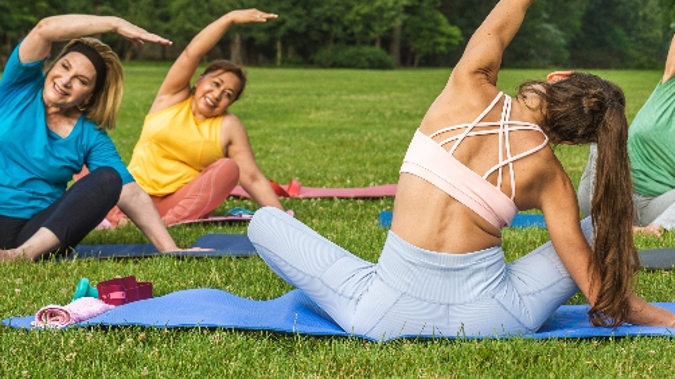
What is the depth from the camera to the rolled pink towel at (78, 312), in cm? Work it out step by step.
Edge pixels: (32, 326), (116, 306)
True size across the view ≈ 36.6 cm
Size in the image = √((116 - 32)² + (326 - 306)²) = 86 px
Focal length ≈ 1100 px
Depth = focal length × true size / size in the image = 1100 × 36.6 / 86 = 468.1 cm
